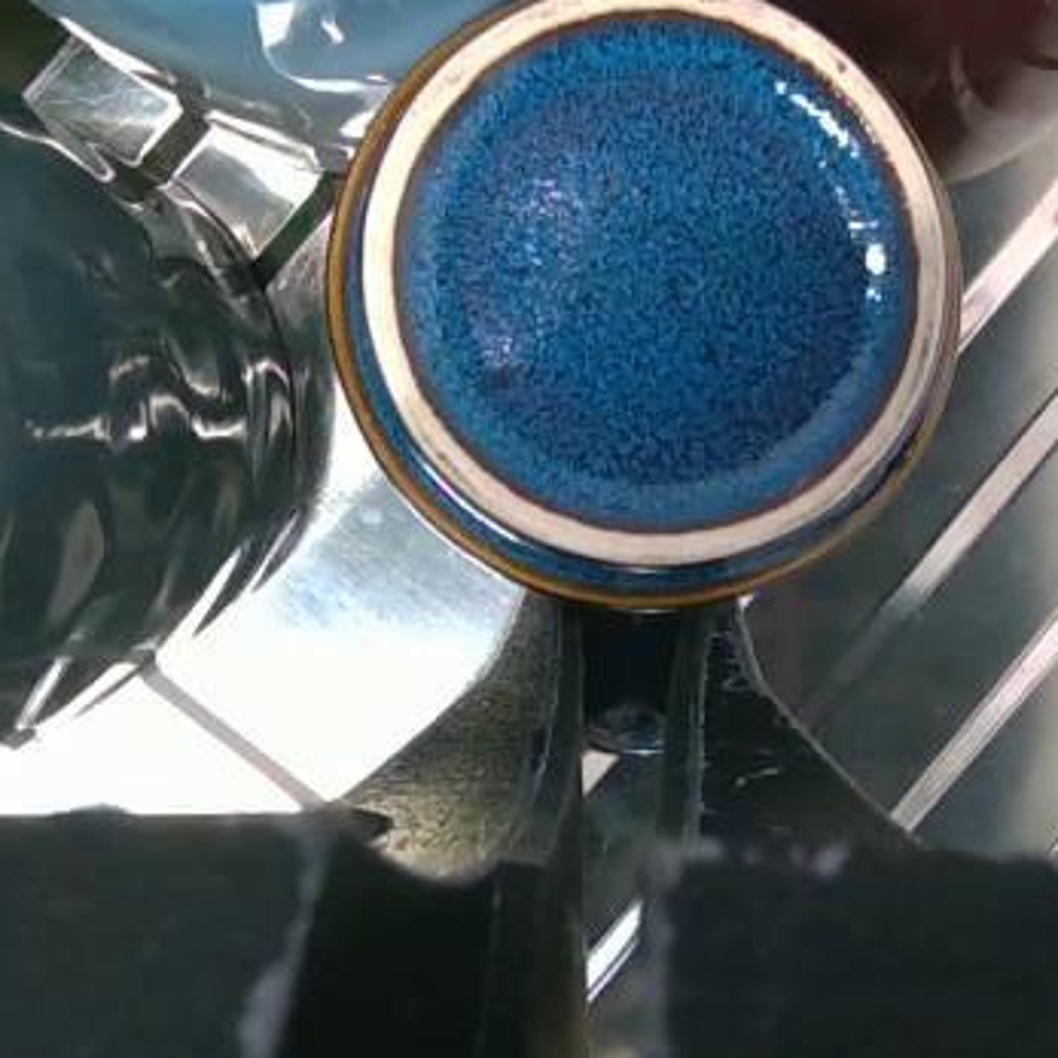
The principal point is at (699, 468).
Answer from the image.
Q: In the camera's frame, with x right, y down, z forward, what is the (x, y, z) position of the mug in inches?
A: (-0.2, -0.6, 3.9)
